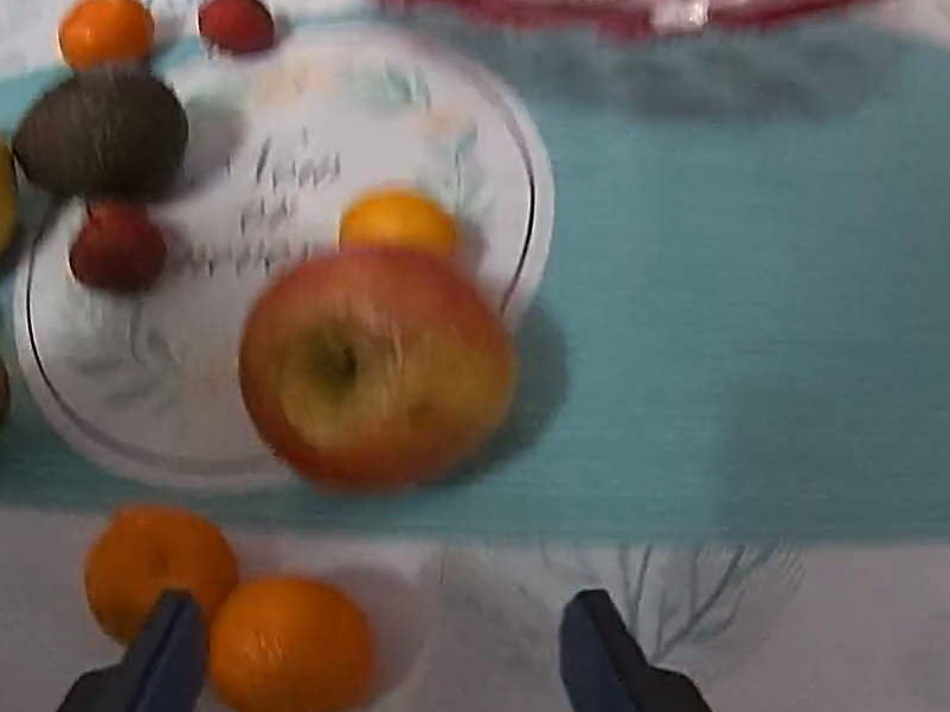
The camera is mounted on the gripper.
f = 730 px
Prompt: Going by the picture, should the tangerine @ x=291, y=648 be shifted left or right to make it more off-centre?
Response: Left

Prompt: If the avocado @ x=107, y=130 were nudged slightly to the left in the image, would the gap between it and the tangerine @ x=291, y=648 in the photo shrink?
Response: No

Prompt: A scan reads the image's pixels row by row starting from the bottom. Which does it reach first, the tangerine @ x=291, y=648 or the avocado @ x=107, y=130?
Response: The tangerine

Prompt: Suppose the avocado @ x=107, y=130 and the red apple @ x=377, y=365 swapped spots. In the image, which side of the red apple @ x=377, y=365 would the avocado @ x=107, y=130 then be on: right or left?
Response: Right

